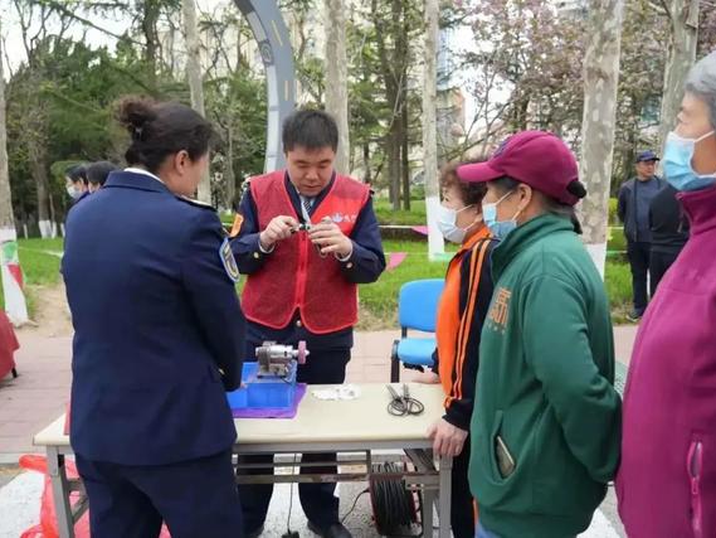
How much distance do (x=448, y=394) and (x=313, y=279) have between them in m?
0.84

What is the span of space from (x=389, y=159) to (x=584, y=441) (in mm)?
23808

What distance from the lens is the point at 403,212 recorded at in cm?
2054

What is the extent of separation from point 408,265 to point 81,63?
749 inches

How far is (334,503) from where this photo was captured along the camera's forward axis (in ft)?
9.43

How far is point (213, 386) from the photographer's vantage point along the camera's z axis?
1.76 metres

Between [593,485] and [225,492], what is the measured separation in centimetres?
105

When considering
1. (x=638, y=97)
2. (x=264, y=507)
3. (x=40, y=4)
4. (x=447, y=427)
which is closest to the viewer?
(x=447, y=427)

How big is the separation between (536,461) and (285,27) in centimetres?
593

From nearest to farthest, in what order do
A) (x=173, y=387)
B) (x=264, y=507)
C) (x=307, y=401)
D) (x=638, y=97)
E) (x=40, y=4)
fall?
(x=173, y=387)
(x=307, y=401)
(x=264, y=507)
(x=638, y=97)
(x=40, y=4)

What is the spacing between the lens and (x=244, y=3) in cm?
610

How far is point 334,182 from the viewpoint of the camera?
2.72m

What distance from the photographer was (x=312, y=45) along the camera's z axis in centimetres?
2607

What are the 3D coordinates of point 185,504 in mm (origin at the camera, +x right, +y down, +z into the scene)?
(-497, 679, 1744)

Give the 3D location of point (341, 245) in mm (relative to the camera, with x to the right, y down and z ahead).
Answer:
(-66, -96, 2430)

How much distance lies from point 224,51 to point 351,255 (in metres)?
24.8

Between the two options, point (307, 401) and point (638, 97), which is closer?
point (307, 401)

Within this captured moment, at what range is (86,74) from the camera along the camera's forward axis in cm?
2282

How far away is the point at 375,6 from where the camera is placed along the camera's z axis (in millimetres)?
19638

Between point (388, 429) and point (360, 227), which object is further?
point (360, 227)

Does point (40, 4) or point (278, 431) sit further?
point (40, 4)

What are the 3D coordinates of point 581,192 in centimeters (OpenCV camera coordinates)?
(60, -20, 160)

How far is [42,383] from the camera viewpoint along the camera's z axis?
5.37 meters
